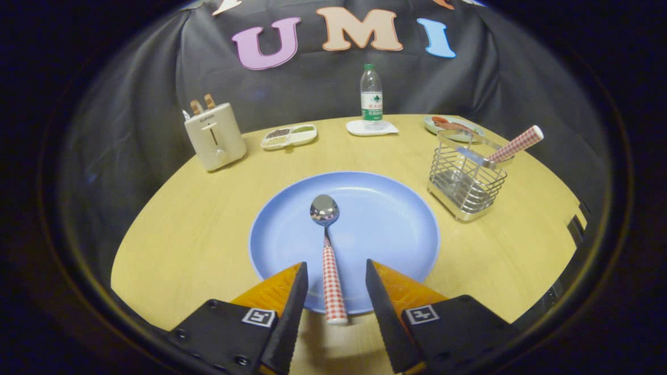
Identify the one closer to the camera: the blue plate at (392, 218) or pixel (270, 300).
pixel (270, 300)

